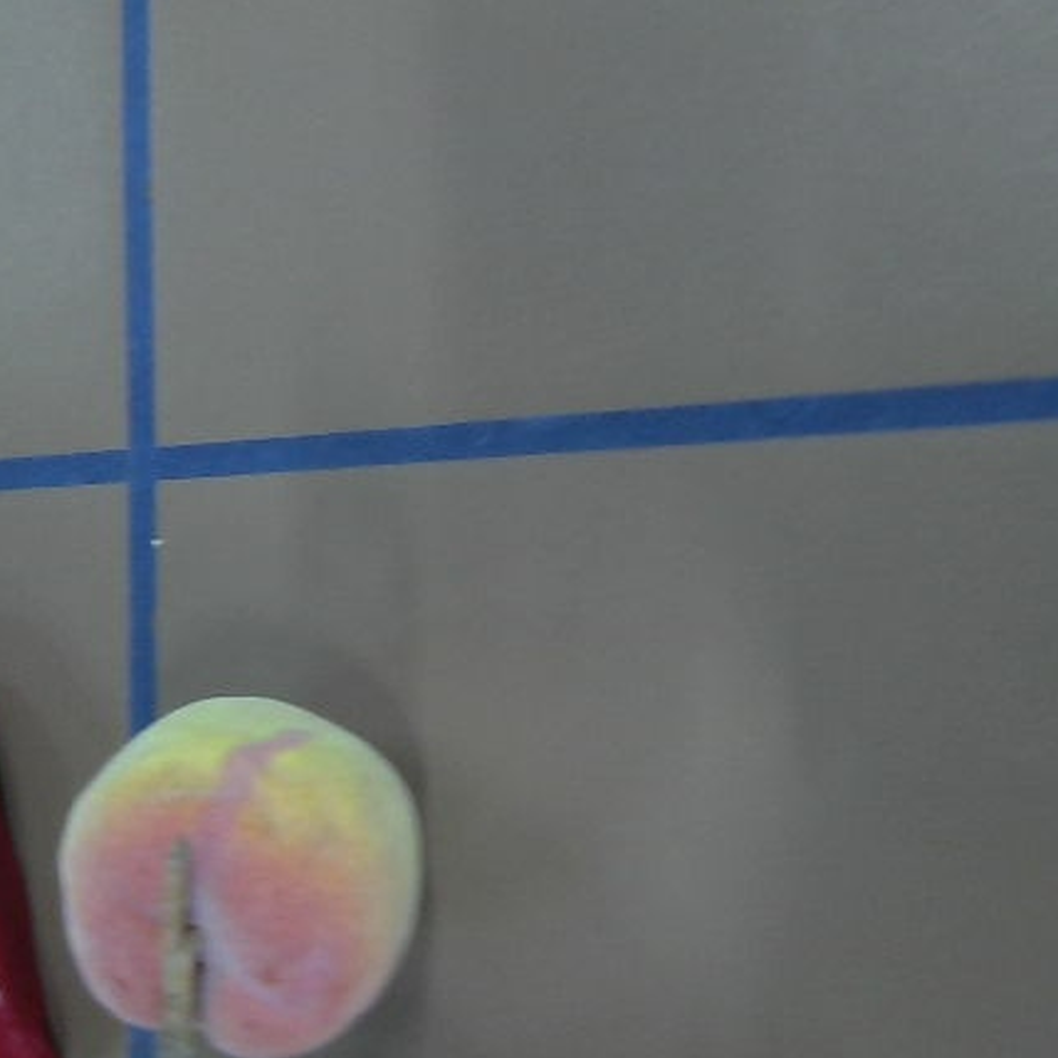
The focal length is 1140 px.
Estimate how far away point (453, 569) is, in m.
0.303
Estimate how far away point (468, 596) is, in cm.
30.1
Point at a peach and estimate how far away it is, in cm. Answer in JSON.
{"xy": [283, 821], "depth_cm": 25.5}
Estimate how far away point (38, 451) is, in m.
0.353
